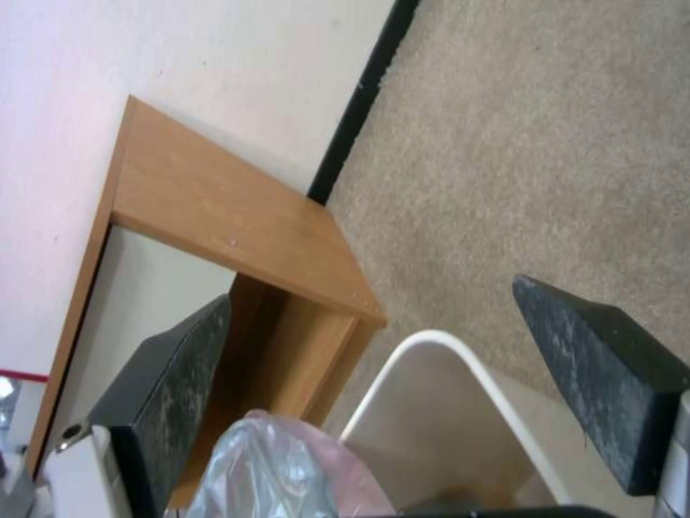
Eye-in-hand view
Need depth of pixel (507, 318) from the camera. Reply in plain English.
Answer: The scene depth at pixel (507, 318) is 46.9 centimetres.
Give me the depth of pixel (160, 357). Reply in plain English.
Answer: Pixel (160, 357) has a depth from the camera of 8.6 centimetres.
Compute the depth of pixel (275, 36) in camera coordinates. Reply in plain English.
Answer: The photo places pixel (275, 36) at a depth of 67.4 centimetres.
